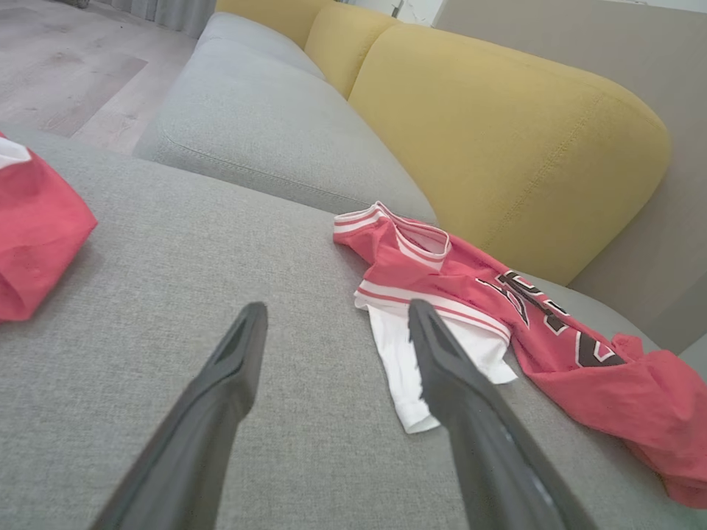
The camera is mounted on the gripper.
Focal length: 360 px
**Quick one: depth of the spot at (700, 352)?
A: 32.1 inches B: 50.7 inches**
A: 32.1 inches

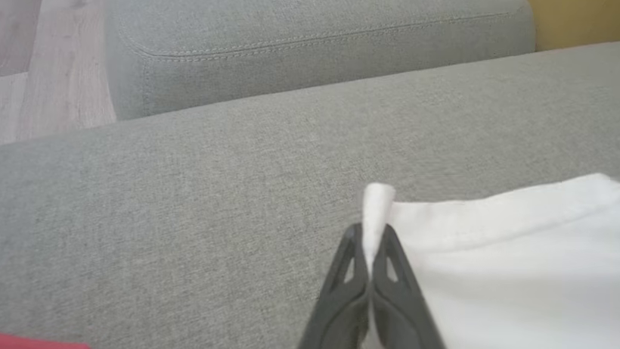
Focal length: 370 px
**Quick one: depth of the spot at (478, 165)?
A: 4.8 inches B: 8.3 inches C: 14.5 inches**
B: 8.3 inches

